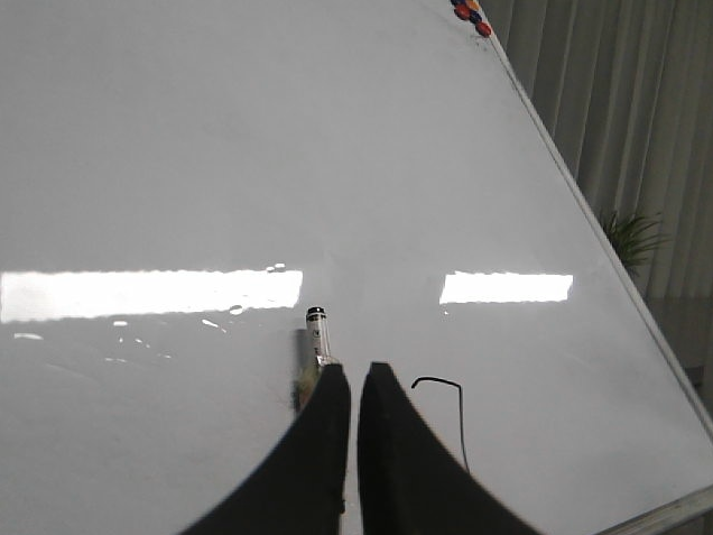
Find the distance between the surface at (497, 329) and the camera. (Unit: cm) 53.3 centimeters
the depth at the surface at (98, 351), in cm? 33.5 centimeters
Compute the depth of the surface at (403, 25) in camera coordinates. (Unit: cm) 72.6 centimeters
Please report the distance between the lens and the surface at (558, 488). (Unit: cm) 47.4 centimeters
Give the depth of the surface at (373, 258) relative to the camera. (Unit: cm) 49.6 centimeters
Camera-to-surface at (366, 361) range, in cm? 43.7 centimeters
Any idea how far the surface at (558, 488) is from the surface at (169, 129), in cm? 43.8 centimeters
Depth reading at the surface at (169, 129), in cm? 44.9 centimeters
